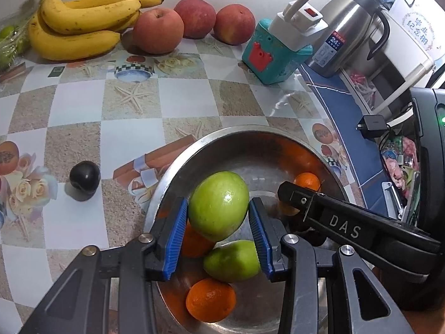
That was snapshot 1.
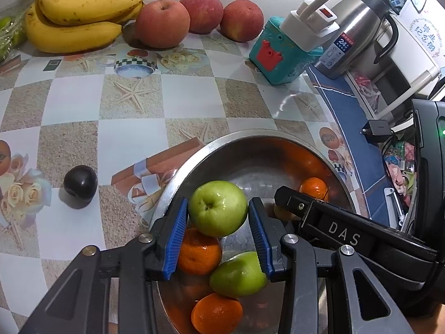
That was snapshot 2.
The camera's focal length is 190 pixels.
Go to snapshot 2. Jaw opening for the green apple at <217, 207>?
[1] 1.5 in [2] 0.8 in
1
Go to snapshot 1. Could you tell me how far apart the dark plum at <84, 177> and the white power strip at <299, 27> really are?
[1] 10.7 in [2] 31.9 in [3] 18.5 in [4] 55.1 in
1
